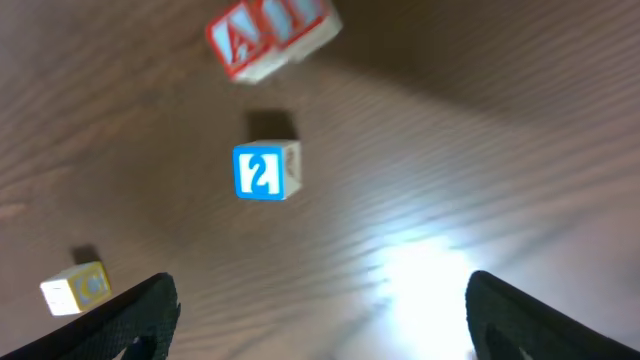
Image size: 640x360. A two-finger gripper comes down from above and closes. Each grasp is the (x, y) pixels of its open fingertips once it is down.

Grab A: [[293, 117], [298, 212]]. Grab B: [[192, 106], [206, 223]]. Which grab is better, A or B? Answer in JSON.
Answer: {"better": "A", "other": "misses"}

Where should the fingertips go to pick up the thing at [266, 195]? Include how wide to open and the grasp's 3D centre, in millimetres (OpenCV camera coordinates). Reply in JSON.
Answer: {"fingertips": [[272, 99], [274, 226]], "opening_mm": 78, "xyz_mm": [-26, -8, 197]}

